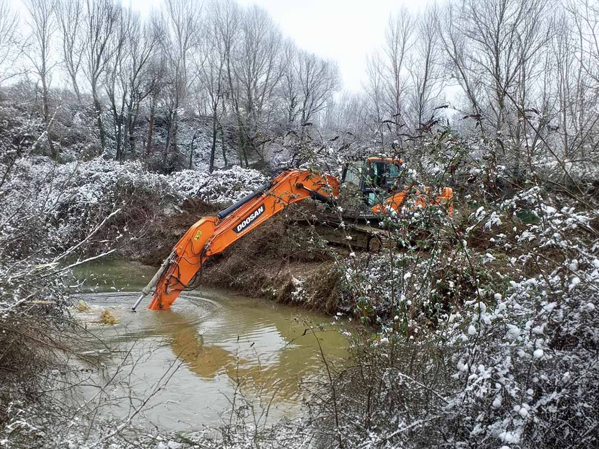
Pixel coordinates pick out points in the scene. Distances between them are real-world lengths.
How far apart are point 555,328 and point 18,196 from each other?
5.61m

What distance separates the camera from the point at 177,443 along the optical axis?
3381 millimetres

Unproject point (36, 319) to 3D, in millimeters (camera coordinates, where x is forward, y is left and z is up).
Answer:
(4534, 2329, -841)

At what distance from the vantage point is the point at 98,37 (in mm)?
25595

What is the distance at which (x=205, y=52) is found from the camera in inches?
1143

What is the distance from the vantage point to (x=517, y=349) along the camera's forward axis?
283cm

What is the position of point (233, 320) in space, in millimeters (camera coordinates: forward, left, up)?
(8506, 1090, -1585)

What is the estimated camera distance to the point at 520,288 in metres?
3.29

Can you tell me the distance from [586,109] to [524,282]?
9527 mm

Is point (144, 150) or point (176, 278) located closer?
point (176, 278)

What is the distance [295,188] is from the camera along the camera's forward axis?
8.85 m

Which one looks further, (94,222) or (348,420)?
(94,222)

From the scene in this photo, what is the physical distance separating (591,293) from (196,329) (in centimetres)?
602

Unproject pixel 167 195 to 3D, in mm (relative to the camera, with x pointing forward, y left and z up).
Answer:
(16911, 4343, 952)

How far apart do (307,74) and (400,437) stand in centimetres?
3175

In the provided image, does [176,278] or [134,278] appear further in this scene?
[134,278]

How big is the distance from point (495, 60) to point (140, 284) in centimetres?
1410

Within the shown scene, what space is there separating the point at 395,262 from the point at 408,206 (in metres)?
0.46

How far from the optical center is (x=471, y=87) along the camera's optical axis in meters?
18.4

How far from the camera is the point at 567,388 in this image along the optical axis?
2685 millimetres

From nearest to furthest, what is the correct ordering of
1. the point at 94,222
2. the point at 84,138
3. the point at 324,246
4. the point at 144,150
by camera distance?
the point at 324,246 → the point at 94,222 → the point at 84,138 → the point at 144,150

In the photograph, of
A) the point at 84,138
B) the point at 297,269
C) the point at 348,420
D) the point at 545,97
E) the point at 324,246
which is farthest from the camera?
the point at 84,138

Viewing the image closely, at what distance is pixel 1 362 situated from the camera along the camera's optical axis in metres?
4.15
